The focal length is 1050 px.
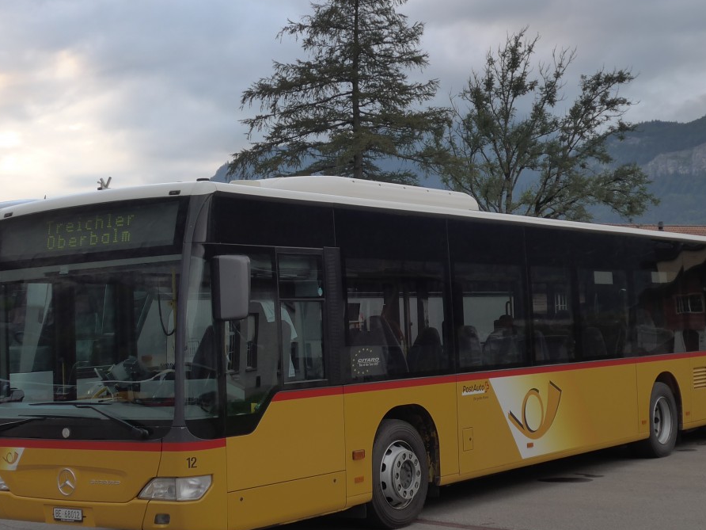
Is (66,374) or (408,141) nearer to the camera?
(66,374)

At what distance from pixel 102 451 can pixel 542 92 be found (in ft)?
142

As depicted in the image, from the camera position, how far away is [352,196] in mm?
9795

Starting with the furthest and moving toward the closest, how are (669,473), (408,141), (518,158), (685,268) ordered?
(518,158)
(408,141)
(685,268)
(669,473)

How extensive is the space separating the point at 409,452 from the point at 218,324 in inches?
105

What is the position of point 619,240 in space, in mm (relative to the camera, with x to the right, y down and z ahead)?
(3406, -314, 13429)

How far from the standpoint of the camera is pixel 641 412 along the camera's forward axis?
13408 mm

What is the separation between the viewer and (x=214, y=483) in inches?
296

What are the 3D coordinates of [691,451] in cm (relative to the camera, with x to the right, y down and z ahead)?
(470, 260, 1456)

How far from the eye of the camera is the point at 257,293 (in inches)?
319

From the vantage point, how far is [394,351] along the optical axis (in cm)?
942

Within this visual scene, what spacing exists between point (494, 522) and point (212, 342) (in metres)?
3.39

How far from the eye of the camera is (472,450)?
10284 mm

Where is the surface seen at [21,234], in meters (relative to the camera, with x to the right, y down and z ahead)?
(-2.71, -0.25, 8.65)

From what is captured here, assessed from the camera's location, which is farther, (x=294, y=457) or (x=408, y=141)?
(x=408, y=141)

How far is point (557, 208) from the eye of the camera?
48.8 metres

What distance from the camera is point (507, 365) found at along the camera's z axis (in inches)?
431

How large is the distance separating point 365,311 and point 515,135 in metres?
40.0

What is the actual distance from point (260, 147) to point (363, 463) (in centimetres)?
3371

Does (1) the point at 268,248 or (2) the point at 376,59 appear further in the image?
(2) the point at 376,59

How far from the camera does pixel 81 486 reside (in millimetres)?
7873

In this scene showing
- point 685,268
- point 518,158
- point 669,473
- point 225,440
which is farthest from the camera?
point 518,158

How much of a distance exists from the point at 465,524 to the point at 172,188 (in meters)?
4.02
